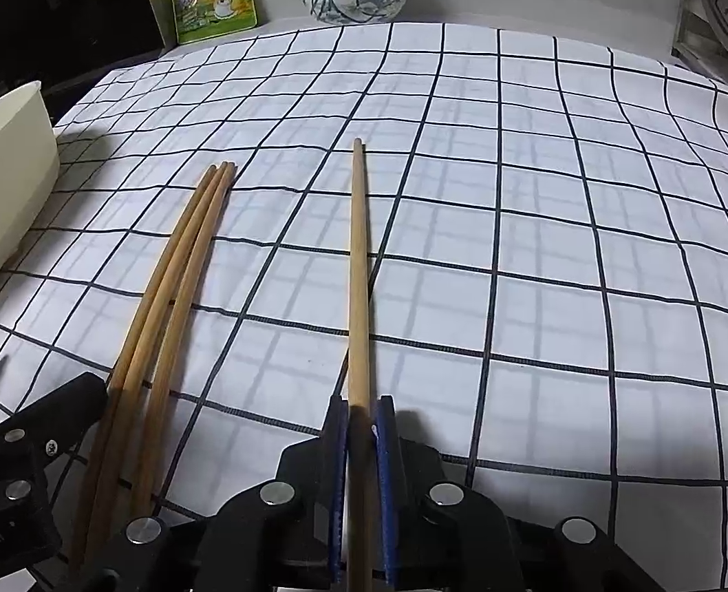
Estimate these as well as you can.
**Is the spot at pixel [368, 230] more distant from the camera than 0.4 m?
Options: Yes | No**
No

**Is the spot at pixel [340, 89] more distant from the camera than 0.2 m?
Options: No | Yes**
Yes

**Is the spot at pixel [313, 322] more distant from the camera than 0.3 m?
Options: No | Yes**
No

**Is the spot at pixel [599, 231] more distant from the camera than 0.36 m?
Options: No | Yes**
No

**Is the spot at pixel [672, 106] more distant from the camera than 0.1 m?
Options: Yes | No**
Yes

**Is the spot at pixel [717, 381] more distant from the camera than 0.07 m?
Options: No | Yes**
Yes

